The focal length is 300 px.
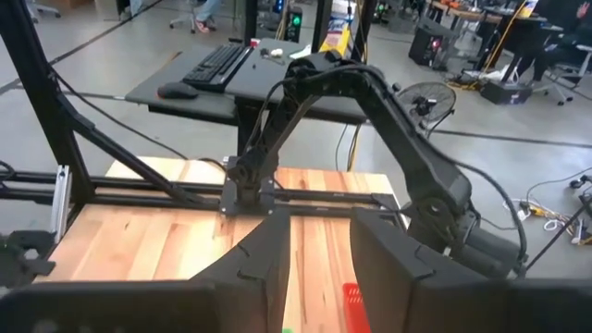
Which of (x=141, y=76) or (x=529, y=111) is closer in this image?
(x=141, y=76)

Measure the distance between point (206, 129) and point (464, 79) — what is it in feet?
12.344

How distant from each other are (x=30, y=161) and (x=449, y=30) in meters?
5.277

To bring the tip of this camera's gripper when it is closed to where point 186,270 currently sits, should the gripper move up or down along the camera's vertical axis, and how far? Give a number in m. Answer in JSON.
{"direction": "down", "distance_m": 0.178}

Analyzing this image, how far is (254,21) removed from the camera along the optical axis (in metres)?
3.524

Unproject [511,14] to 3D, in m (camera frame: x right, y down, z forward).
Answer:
(2.688, -1.899, 3.645)

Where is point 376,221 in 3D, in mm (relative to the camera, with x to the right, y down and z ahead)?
(25, 16, 90)

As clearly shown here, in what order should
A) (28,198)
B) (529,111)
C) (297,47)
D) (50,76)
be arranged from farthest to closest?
(529,111), (297,47), (28,198), (50,76)

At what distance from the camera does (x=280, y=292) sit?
0.256ft

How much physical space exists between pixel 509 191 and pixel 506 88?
208.2 cm

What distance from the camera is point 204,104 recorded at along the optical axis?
3.125ft

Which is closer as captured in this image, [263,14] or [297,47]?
[297,47]

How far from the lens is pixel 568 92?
459.7 cm

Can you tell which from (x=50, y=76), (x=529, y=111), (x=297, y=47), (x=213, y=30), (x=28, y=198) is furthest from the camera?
(x=213, y=30)

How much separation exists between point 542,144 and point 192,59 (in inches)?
143.21

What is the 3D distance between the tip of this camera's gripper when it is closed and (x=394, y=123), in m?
0.313

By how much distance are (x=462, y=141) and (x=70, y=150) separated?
3.232 m

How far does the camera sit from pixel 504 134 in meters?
3.232

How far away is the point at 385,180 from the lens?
0.876 metres

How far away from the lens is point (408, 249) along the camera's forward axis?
71mm

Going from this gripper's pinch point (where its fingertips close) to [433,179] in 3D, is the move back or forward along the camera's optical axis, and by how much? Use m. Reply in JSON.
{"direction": "forward", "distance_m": 0.267}

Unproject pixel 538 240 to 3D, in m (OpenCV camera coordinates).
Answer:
(1.669, 0.492, 2.007)

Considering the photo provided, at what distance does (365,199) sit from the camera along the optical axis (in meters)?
0.779

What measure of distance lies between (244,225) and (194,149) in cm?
173.8

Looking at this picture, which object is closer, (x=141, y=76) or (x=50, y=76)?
(x=50, y=76)

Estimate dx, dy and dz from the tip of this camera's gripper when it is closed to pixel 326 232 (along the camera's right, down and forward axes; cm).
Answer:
(6.6, 13.1, 58.7)

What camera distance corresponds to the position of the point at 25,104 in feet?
7.970
